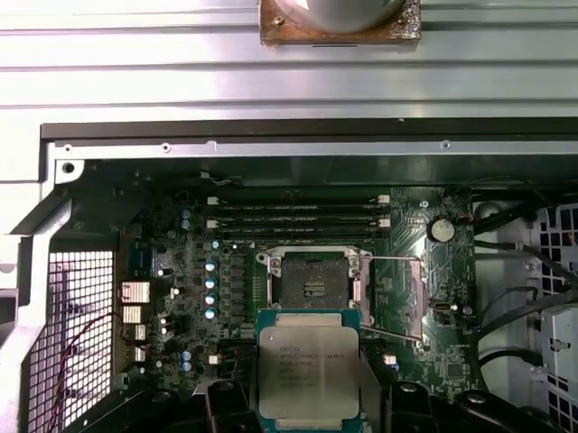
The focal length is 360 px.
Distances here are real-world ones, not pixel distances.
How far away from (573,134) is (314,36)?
0.246 m

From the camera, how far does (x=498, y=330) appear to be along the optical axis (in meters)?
0.325

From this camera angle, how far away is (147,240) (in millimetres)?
324

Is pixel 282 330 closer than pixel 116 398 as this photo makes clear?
Yes

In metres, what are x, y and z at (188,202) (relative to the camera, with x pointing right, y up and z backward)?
(-0.090, 0.016, -0.326)

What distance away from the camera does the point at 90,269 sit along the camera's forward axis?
0.840ft

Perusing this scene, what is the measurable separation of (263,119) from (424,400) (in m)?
0.136

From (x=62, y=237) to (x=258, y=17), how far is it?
0.271 meters

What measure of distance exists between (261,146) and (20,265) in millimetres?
142

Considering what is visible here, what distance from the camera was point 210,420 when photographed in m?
0.094

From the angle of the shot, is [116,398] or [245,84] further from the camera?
[245,84]

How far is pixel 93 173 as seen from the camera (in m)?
0.201

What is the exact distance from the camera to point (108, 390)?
0.908 feet

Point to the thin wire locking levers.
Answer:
(396, 259)

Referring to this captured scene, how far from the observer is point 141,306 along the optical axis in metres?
0.295

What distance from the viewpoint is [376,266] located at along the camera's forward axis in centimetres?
31.8

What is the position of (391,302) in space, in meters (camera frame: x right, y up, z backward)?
(0.092, -0.073, -0.316)

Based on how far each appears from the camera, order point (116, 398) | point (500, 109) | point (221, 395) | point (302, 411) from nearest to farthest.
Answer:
point (221, 395) → point (302, 411) → point (116, 398) → point (500, 109)
